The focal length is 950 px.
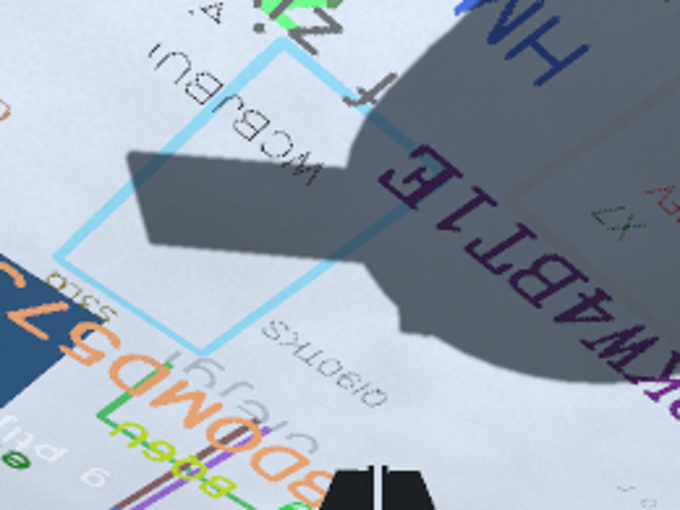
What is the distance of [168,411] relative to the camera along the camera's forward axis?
177mm

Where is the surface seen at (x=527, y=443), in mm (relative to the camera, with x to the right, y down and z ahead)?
(32, 32, 166)

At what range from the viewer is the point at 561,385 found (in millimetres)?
154

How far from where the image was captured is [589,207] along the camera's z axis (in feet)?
0.419

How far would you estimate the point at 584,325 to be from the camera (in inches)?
5.66

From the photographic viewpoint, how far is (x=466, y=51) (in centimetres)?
11.4

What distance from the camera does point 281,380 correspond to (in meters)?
0.165

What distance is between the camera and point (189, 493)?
195 mm

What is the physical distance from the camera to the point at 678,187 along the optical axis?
0.403 ft

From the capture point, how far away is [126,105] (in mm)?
129
